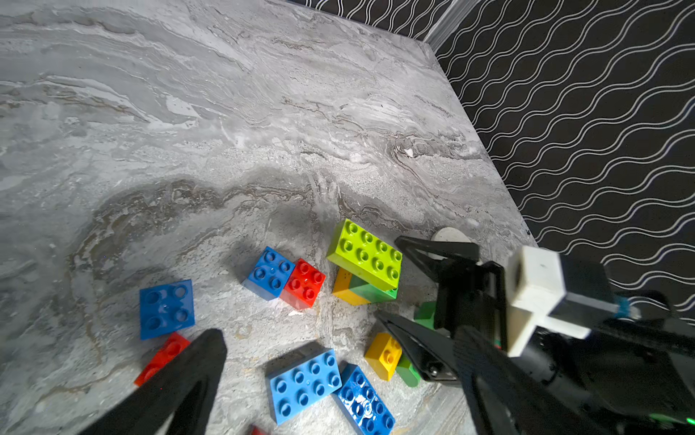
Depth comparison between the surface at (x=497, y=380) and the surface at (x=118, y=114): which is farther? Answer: The surface at (x=118, y=114).
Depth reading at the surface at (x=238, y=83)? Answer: I'd say 12.6 inches.
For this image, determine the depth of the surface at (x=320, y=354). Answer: Maybe 9.1 inches.
